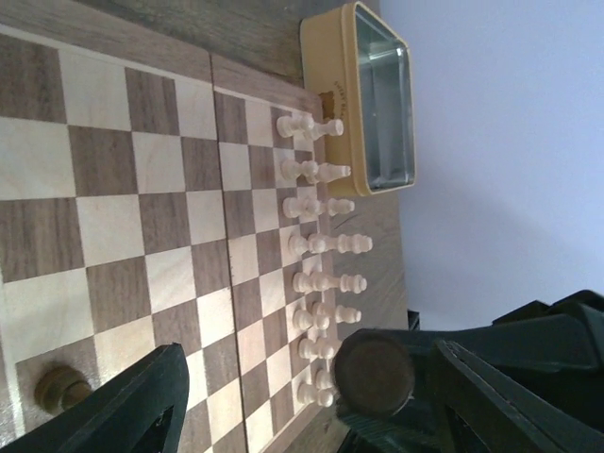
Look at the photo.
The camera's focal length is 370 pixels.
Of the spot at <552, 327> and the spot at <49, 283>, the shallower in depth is the spot at <552, 327>.
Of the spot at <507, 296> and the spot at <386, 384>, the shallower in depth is the spot at <386, 384>.
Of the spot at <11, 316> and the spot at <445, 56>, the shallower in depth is the spot at <11, 316>.
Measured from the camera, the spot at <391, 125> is 508 mm away.
